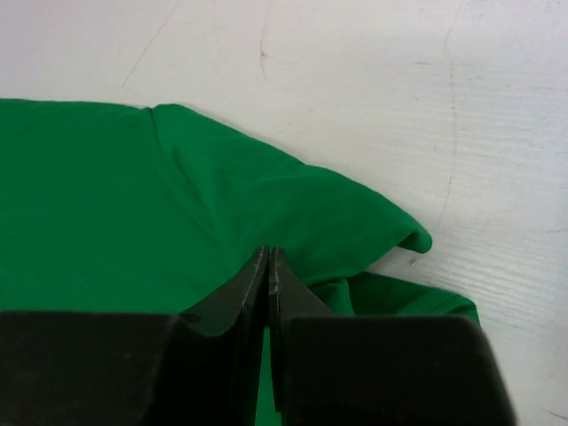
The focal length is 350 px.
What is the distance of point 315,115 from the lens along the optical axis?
0.714 feet

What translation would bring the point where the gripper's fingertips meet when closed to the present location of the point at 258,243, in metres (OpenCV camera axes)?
(-0.009, -0.001, 0.058)

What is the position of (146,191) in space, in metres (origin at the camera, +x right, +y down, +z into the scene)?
(-0.097, -0.019, 0.245)

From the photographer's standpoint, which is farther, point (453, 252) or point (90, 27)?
point (90, 27)

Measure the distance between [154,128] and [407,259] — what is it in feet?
0.64

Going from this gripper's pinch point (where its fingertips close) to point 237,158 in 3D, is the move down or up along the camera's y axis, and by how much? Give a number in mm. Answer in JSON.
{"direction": "up", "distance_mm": 55}

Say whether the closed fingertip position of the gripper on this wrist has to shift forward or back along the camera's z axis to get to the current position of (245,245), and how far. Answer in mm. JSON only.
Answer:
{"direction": "forward", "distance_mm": 61}

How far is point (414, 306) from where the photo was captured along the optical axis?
178 mm

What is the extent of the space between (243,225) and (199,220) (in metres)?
0.04

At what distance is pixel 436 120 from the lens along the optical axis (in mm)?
194

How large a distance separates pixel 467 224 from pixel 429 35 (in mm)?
112

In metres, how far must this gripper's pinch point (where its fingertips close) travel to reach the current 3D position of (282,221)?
0.06

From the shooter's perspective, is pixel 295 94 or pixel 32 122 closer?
pixel 295 94

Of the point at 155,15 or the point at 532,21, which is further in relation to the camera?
the point at 155,15

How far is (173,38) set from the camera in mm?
262

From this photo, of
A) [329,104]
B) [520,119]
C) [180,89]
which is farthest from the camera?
[180,89]

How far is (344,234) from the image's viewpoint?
0.635ft

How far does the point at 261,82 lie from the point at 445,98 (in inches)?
4.55

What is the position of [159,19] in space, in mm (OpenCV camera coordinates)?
(-98, -155, 269)

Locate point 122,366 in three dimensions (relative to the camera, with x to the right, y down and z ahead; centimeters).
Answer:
(-1.5, 1.3, 3.1)

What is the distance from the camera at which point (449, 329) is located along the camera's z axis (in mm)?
34

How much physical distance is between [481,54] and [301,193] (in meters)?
0.13

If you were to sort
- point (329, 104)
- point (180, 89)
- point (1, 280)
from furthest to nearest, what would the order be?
point (1, 280), point (180, 89), point (329, 104)

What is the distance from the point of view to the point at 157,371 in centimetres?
3.1

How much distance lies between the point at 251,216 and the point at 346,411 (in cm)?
18.5

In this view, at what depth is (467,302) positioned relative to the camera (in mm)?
175

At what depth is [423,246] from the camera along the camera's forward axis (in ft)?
0.60
